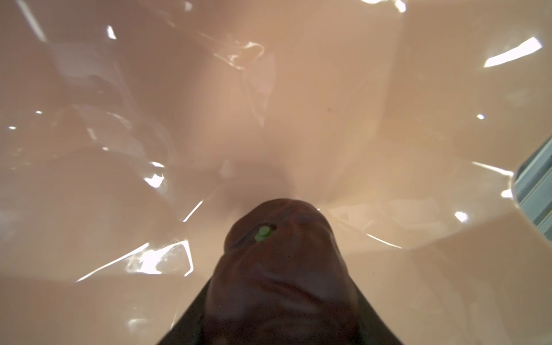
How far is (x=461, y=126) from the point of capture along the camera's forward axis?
0.071 meters

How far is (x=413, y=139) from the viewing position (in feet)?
0.253

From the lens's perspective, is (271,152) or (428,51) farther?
(271,152)

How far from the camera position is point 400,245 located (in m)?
0.104

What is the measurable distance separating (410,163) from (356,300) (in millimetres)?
56

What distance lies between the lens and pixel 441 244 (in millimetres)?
96

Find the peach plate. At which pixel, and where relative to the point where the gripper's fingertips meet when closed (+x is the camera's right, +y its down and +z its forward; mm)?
(298, 89), offset (8, -77, -24)

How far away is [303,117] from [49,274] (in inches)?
4.87

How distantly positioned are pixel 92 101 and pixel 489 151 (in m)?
0.142

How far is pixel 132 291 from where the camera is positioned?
0.341ft

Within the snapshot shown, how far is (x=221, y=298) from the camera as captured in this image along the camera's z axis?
0.064 m

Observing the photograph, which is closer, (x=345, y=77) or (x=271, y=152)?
(x=345, y=77)

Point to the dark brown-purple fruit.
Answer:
(280, 269)

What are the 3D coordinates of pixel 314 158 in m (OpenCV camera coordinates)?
(0.016, -0.003, 0.088)

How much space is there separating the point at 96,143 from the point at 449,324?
0.591 feet

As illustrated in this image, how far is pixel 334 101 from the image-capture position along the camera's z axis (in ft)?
0.238

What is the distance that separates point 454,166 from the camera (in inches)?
3.11

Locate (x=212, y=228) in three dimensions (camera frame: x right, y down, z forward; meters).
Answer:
(-0.036, 0.032, 0.107)

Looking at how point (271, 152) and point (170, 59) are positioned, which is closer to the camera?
point (170, 59)
